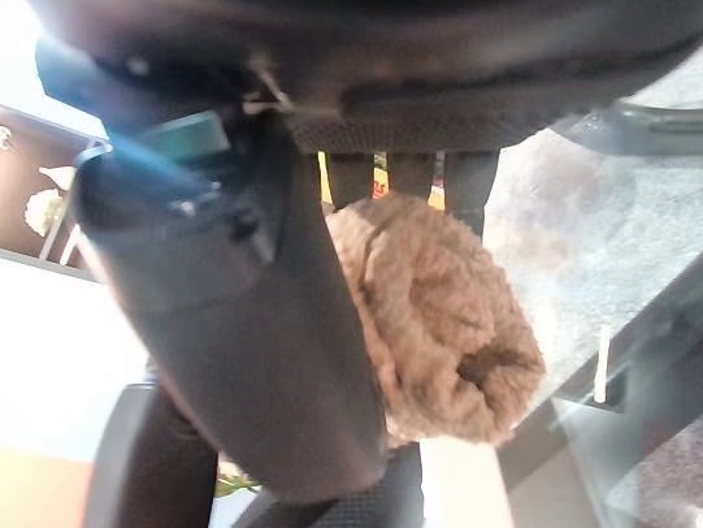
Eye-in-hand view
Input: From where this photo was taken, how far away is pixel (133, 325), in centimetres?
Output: 6.6
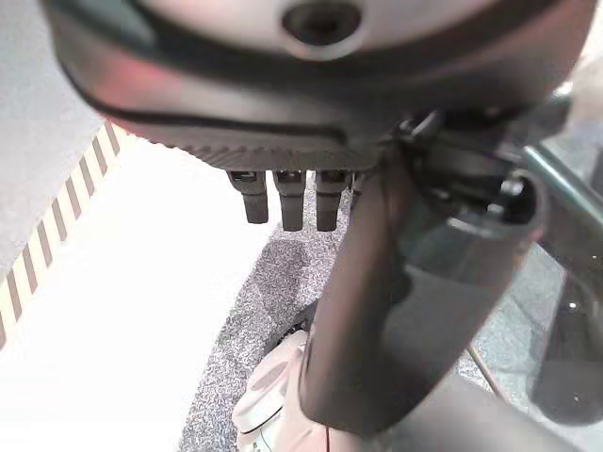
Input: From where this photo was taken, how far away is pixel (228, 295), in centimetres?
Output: 58.2
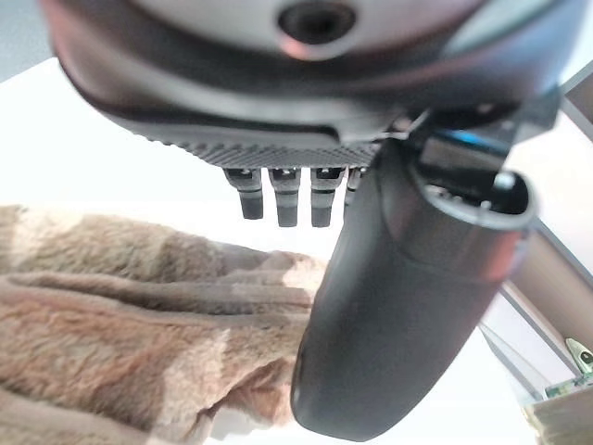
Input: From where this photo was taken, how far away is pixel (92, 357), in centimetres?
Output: 9.3
